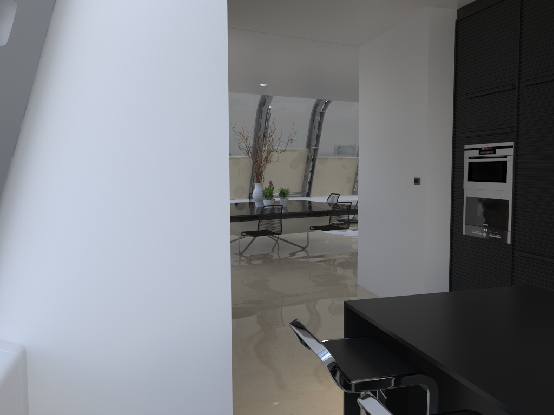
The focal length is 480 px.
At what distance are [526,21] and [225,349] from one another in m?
3.23

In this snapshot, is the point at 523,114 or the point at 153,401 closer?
the point at 153,401

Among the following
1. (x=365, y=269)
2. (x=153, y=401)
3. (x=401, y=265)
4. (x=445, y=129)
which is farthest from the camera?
(x=365, y=269)

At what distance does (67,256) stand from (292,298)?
3417 mm

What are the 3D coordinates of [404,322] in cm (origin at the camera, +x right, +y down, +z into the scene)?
(50, 45, 186)

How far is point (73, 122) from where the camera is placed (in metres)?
2.23

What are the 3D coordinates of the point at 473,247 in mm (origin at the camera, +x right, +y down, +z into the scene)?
(1749, 360, 4279)

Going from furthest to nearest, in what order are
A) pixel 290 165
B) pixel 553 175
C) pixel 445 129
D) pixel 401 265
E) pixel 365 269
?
pixel 290 165
pixel 365 269
pixel 401 265
pixel 445 129
pixel 553 175

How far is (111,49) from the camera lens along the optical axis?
2.25 meters

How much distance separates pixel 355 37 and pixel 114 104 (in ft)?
12.2

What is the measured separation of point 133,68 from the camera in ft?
7.48

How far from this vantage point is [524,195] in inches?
145

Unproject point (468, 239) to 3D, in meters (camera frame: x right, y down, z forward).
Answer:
(1.73, 0.29, 4.34)

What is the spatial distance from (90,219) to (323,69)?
214 inches

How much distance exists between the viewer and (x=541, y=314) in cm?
195

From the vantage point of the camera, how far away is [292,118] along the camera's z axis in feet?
37.2

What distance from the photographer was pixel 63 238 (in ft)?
7.42

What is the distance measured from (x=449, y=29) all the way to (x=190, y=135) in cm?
313

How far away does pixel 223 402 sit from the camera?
252cm

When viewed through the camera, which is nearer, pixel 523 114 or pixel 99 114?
pixel 99 114

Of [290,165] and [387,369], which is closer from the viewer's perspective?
[387,369]

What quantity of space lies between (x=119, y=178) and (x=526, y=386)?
6.09 feet

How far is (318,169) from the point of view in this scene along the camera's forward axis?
1213 cm
